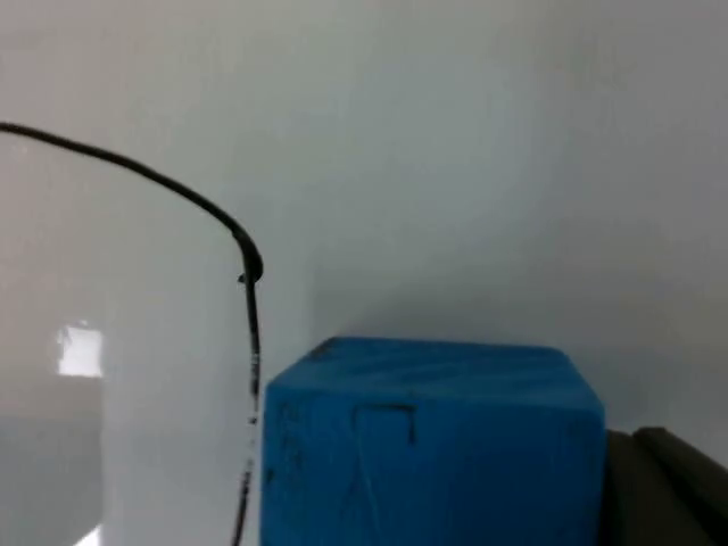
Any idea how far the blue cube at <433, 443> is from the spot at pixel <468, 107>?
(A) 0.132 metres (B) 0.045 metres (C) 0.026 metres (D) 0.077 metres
(D) 0.077 metres
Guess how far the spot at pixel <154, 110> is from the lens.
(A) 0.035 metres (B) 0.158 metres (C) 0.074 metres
(B) 0.158 metres
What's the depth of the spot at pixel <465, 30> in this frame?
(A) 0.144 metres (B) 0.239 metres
(A) 0.144 metres
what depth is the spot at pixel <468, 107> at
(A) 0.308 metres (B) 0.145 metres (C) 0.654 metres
(B) 0.145 metres
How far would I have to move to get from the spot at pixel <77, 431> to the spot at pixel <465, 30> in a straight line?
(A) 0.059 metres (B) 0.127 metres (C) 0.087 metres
(B) 0.127 metres
